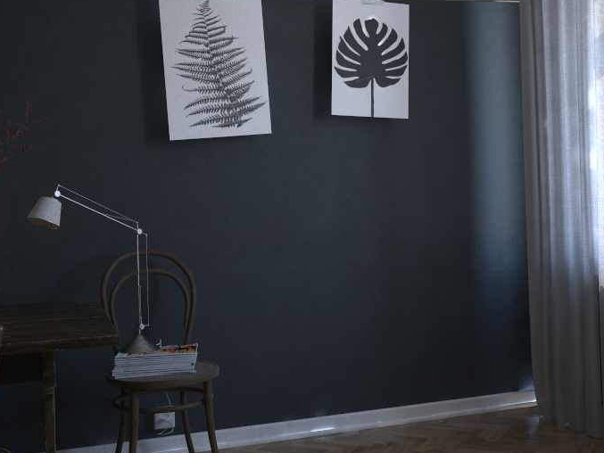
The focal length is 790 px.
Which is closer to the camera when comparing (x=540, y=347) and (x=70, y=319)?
(x=70, y=319)

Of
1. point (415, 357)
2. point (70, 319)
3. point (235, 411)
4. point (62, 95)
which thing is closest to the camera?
point (70, 319)

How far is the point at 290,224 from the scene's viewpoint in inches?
150

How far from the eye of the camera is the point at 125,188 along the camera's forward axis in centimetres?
357

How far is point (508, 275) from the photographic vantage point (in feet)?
13.7

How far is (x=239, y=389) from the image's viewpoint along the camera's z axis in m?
3.73

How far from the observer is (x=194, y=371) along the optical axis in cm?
316

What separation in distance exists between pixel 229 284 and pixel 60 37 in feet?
4.33

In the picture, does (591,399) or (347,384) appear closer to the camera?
(591,399)

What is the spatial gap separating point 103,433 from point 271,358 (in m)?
0.80

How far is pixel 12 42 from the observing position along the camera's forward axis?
3.43 m

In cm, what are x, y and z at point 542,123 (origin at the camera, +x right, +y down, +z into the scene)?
(121, -52, 387)

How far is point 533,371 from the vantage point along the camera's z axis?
13.0 feet

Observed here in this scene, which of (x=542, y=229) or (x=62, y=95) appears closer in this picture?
(x=62, y=95)

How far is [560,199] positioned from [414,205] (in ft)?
2.37

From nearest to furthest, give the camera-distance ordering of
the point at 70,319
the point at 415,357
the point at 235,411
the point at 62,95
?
1. the point at 70,319
2. the point at 62,95
3. the point at 235,411
4. the point at 415,357

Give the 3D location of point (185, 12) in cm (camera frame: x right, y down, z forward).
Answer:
(-52, -95, 355)

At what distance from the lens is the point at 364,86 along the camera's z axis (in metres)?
3.79

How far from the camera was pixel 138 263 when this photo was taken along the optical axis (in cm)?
327

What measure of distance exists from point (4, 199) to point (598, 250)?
2.58m

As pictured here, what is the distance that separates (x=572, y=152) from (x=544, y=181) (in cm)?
29

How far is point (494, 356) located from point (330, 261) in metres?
1.06

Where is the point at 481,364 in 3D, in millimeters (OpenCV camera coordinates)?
(941, 723, 4117)
